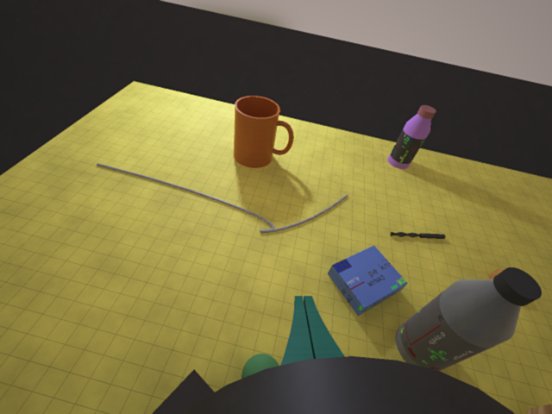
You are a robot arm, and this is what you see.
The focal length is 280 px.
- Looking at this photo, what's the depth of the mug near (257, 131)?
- Approximately 19.8 in
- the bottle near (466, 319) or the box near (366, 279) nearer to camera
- The bottle
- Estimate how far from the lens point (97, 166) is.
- Approximately 20.0 in
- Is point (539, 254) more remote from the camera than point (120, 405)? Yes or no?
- Yes
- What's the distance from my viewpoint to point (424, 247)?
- Approximately 19.0 in
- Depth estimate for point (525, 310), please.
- Approximately 16.7 in
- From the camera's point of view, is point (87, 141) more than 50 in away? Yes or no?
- No
